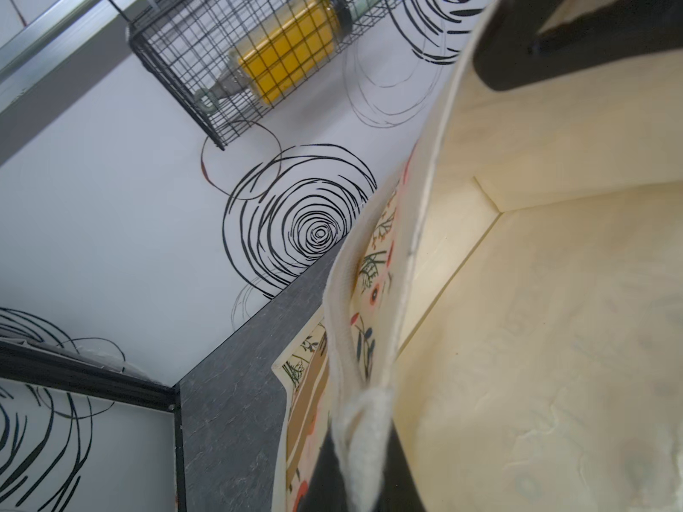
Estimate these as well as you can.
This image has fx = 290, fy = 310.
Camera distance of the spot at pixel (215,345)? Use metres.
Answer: Roughly 0.609 m.
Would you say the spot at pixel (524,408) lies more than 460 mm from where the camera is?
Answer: no
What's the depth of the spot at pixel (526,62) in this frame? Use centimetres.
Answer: Roughly 7.9 cm from the viewpoint.
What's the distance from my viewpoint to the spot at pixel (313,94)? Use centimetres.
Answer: It's about 45.6 cm away.
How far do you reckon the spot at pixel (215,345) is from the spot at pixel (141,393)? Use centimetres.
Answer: Approximately 13.8 cm.
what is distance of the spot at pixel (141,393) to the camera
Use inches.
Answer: Depth: 21.7 in.
